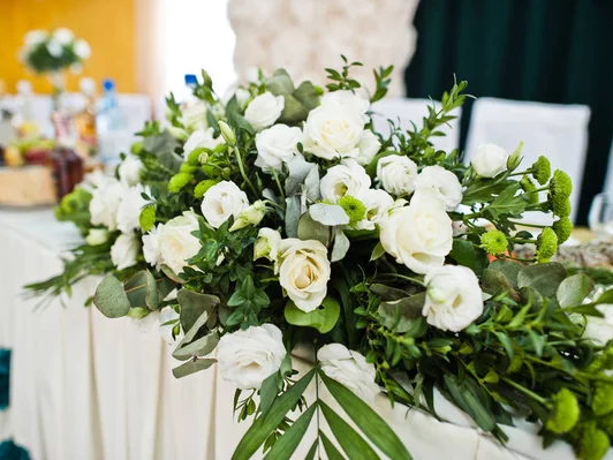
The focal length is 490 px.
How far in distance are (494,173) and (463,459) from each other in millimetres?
328

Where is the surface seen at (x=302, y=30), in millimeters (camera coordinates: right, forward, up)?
(-25, 3049, 1238)

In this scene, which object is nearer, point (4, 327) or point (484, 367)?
point (484, 367)

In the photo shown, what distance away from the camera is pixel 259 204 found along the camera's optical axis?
545 millimetres

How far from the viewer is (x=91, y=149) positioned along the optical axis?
1683 mm

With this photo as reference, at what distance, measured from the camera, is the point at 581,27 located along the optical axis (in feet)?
8.98

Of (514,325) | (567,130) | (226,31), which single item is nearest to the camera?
(514,325)

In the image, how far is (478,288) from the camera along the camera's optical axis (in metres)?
0.46

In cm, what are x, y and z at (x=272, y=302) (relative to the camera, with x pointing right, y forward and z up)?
(-4, 60, -9)

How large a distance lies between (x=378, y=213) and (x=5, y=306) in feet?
3.53

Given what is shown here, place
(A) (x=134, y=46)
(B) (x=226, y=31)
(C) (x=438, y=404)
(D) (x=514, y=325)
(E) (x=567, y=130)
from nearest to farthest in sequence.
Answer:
(D) (x=514, y=325)
(C) (x=438, y=404)
(E) (x=567, y=130)
(B) (x=226, y=31)
(A) (x=134, y=46)

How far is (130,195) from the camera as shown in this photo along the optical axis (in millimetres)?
762

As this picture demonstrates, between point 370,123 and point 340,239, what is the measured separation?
0.28m

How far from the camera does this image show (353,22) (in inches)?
120

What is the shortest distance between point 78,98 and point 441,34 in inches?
137

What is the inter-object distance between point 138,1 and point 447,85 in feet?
13.1

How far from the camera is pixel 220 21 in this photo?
5.06 m

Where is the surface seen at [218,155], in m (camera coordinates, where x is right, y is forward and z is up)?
(-0.12, 0.65, 0.10)

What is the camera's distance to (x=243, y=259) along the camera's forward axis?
581 mm

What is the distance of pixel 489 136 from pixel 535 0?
1445 millimetres

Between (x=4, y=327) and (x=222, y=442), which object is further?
(x=4, y=327)

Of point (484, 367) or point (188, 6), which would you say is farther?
point (188, 6)

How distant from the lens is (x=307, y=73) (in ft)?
10.4
